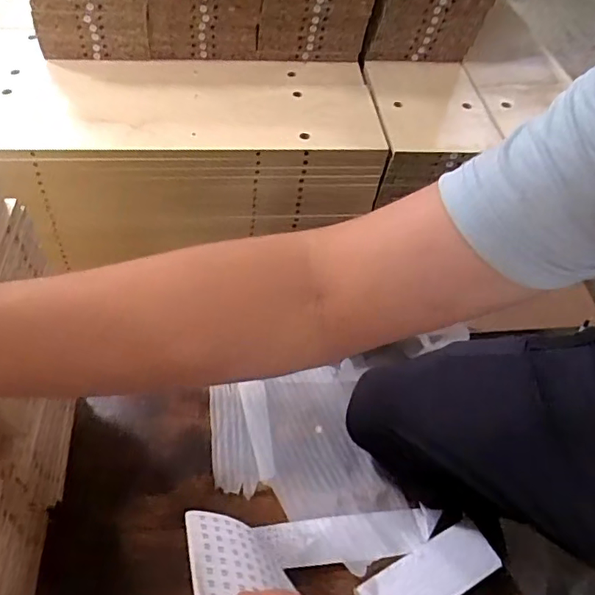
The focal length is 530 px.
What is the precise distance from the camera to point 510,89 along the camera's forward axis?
33.19 inches

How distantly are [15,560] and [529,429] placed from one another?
56.7cm

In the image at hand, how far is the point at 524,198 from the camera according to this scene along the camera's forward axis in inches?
9.58

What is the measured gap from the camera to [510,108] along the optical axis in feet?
2.644

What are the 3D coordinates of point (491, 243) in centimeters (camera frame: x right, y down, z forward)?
(9.1, -2.6, 25.2)

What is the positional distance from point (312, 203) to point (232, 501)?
1.371ft

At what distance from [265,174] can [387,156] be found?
6.69 inches

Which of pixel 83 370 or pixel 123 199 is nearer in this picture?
pixel 83 370

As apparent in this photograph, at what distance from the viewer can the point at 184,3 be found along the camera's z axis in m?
0.750

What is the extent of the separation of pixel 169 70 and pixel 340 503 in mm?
677

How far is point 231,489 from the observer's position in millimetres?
714

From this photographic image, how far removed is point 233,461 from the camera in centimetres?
73.3

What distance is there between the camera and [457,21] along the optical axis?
0.827m

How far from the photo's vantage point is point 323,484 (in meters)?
0.722

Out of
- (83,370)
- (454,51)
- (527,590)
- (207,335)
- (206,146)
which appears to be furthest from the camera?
(454,51)

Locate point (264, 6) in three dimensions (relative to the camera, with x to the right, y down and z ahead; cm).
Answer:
(-5.0, -43.7, 76.3)

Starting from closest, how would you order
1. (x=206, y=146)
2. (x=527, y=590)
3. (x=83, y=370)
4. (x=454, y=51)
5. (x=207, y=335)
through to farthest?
(x=83, y=370), (x=207, y=335), (x=206, y=146), (x=527, y=590), (x=454, y=51)

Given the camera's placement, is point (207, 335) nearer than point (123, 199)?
Yes

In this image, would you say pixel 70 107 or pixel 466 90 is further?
pixel 466 90

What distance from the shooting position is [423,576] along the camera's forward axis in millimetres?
652

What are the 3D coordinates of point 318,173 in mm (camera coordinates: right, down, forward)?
(29, -173, 733)

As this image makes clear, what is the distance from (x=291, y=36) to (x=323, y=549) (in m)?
0.737

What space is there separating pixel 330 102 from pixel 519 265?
1.952 ft
